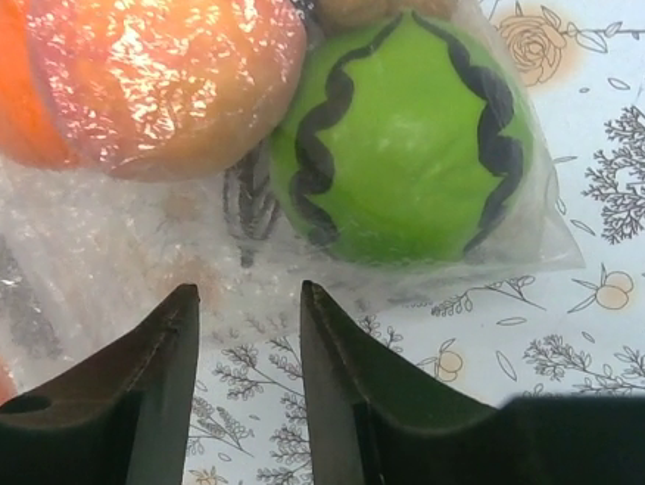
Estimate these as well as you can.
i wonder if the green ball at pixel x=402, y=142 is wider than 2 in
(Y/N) Y
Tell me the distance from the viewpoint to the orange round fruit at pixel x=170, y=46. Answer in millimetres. about 141 mm
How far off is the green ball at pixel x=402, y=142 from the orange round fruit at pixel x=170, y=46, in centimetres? about 6.5 cm
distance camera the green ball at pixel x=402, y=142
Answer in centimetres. about 15.4 cm
